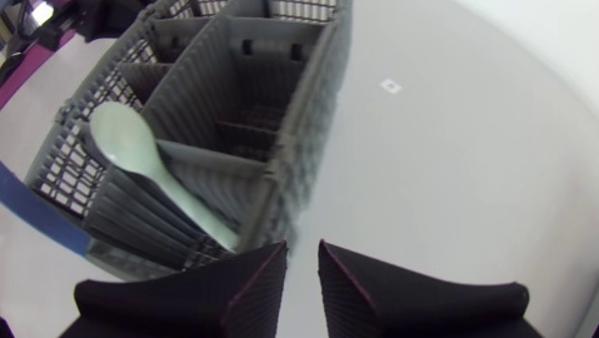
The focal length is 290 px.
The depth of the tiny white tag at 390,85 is 276 millimeters.
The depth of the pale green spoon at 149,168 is 118 millimeters.
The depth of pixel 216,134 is 199 millimeters.
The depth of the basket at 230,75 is 199 millimeters.
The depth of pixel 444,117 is 255 millimeters.
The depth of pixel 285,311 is 184 millimeters.
